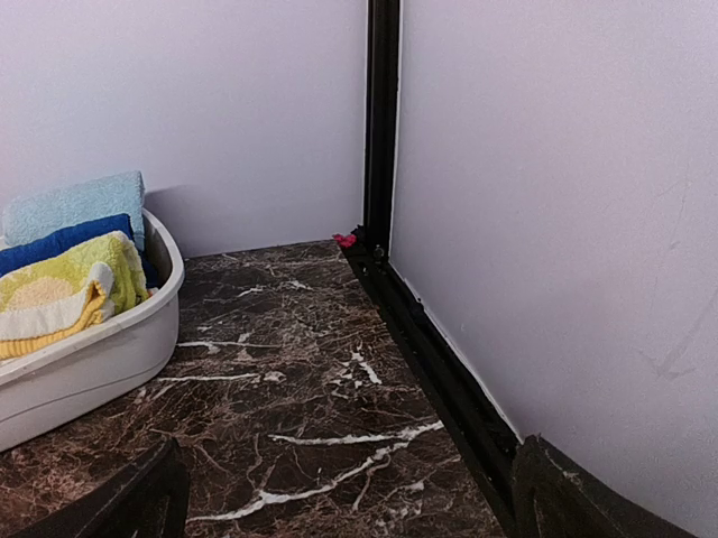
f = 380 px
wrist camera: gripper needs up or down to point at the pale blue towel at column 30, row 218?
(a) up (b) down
a
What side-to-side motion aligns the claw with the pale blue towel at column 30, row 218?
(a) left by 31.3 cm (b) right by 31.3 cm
a
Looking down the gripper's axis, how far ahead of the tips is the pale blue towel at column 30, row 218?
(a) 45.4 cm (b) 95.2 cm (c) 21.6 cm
c
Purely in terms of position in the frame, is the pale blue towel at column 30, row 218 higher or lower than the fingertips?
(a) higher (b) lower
a
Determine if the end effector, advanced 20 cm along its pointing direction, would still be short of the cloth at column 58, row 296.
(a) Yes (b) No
b
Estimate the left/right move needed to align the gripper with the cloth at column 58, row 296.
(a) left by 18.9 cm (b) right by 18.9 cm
a
